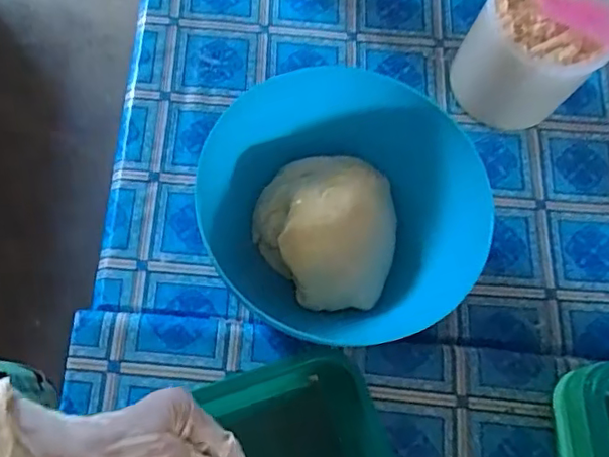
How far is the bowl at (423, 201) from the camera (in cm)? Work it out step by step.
Opposite edges: (195, 205), (494, 205)
Actual size ≈ 27.1 cm
Apparent size = 494 - 195 = 299 px
Focal length ≈ 610 px
Depth = focal length · actual size / apparent size = 610 · 27.1 / 299 = 55.3 cm
